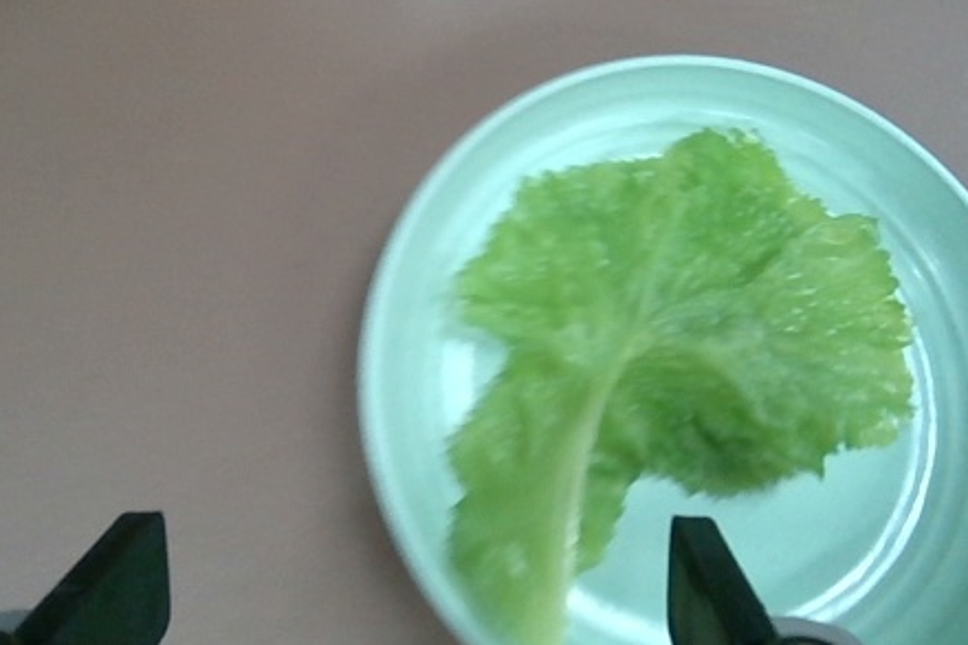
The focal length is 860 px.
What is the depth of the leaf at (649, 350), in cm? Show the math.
Real size ~ 14.2 cm
Edges: (458, 482), (848, 214)
Apparent size = sqrt((848 - 458)**2 + (482 - 214)**2) = 473 px
Distance from the camera = focal length * real size / apparent size = 860 * 14.2 / 473 = 25.8 cm
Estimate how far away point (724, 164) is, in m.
0.267
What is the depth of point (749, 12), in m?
0.309
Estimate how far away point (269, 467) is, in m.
0.251
